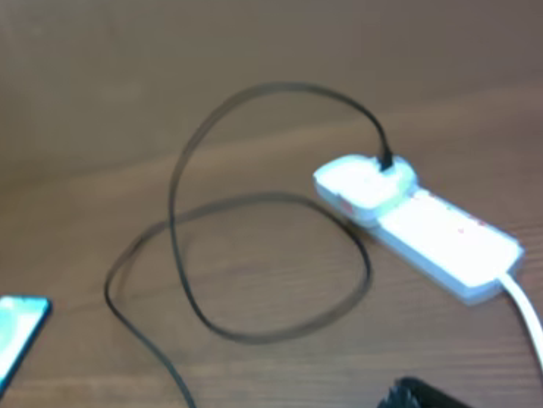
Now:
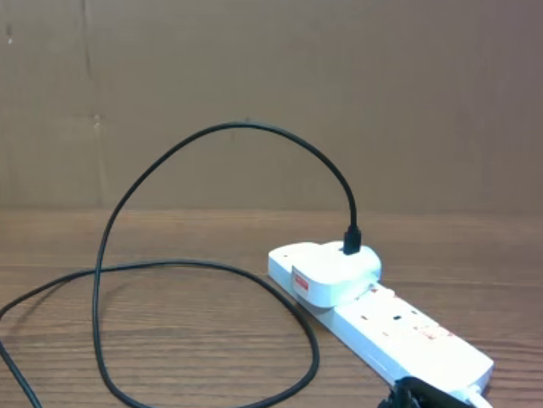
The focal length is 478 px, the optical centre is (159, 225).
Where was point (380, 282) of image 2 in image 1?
[416, 183]
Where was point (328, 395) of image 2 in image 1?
[381, 299]
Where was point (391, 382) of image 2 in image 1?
[434, 279]
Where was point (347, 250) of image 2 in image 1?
[381, 169]
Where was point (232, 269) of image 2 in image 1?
[285, 197]
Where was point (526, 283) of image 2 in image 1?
out of view
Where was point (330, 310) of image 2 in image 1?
[375, 227]
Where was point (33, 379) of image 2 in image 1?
[146, 329]
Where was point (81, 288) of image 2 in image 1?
[162, 243]
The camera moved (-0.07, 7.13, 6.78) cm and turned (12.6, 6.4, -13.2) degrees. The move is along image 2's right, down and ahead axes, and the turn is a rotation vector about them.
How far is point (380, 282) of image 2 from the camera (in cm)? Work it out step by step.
Match in image 1: (416, 183)
Lens distortion: small
With the camera's turn undone = (416, 183) rotated by (-12.6, -6.4, 13.2) degrees = (346, 339)
Shift in y = 339 - 282 = 57 px
Pixels from centre = 339 - 225 = 114 px
Depth = (focal length × move down - pixels from centre × move ahead) / shift = (478 × 7.13 - 114 × 6.78) / 57 = (3408.14 - 772.92) / 57 = 2635.22 / 57 = 46.2 cm
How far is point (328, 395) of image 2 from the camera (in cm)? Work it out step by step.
Match in image 1: (381, 299)
Lens distortion: small
With the camera's turn undone = (381, 299) rotated by (-12.6, -6.4, 13.2) degrees = (297, 451)
Shift in y = 451 - 395 = 56 px
Pixels from centre = 451 - 225 = 226 px
Depth = (focal length × move down - pixels from centre × move ahead) / shift = (478 × 7.13 - 226 × 6.78) / 56 = (3408.14 - 1532.28) / 56 = 1875.86 / 56 = 33.5 cm
